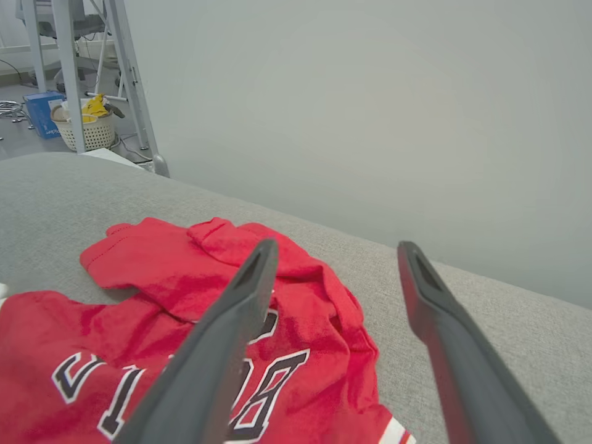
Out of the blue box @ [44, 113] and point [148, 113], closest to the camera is point [148, 113].
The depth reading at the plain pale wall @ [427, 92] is 42.0 cm.
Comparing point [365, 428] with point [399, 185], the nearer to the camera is point [365, 428].
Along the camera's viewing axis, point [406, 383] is 21.4 cm out.
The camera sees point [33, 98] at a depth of 151.4 cm.
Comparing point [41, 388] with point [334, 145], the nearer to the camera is point [41, 388].
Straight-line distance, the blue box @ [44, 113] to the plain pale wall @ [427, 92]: 184.1 cm.
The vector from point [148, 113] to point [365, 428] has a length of 83.0 cm.
